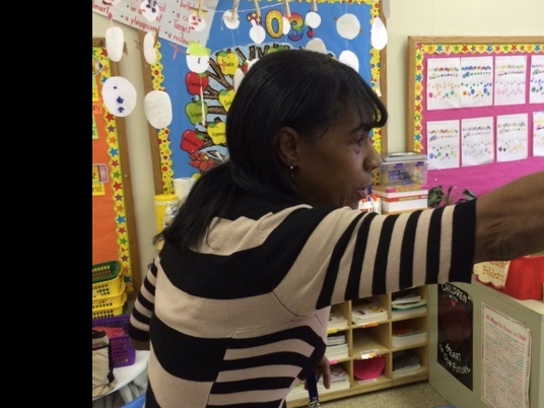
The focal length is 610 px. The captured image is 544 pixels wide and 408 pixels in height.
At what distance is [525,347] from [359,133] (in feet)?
6.10

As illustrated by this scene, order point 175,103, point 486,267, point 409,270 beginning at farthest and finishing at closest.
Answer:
point 175,103, point 486,267, point 409,270

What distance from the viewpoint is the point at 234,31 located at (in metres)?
3.25

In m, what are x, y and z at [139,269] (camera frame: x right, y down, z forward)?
(-0.71, 0.35, 3.37)

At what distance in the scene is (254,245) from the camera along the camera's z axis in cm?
75

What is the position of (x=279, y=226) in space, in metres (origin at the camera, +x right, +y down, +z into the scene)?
(0.01, 0.03, 0.74)

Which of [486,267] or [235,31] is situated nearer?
[486,267]

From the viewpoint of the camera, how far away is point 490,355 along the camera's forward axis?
2.66 meters

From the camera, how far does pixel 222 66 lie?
3.26m

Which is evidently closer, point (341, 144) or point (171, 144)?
point (341, 144)

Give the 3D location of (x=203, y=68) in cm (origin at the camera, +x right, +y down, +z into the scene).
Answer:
(-34, -68, 313)

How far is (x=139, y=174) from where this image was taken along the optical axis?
10.8ft

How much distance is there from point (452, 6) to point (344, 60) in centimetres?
78

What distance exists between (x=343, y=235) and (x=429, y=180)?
9.96 ft

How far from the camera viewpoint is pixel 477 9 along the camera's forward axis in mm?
3558

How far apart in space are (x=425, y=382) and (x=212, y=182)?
2.81m

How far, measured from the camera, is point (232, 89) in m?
3.25

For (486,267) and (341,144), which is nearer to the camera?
(341,144)

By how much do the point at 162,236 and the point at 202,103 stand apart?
2.37 meters

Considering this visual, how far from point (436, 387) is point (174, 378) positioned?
2.70 metres

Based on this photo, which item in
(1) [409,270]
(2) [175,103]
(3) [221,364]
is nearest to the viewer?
(1) [409,270]

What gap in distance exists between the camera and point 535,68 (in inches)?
145

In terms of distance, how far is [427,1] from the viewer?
11.4ft
